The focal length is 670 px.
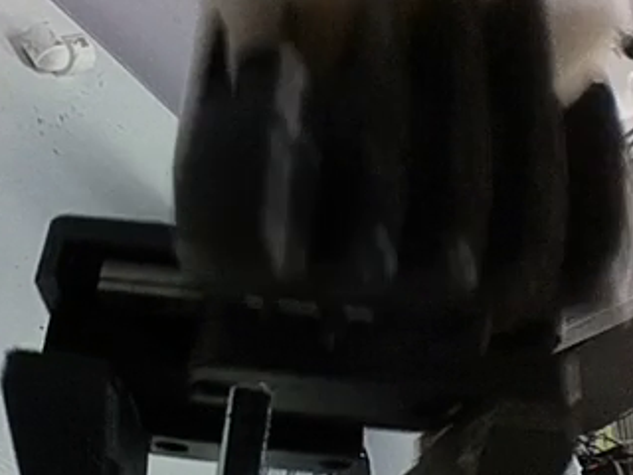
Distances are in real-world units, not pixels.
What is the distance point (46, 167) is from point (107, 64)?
0.587ft

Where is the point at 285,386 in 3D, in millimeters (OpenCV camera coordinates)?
(-5, 26, 117)

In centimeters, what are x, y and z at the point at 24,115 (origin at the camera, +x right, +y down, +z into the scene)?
(-24.7, -10.9, 53.5)

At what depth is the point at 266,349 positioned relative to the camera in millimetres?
115

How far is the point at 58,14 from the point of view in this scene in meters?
0.64

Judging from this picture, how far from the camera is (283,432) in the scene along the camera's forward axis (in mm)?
149

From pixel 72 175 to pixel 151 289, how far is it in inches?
18.24

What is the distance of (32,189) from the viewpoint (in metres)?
0.50

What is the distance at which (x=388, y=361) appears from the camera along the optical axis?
117 mm

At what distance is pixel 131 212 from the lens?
0.58 metres

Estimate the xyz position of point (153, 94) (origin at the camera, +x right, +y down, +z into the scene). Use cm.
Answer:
(-17.5, -15.8, 71.1)

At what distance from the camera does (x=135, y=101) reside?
0.67 meters

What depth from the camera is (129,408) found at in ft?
0.39

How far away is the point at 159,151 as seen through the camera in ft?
2.14

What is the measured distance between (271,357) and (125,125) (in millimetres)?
563

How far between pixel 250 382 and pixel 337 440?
4.5 cm
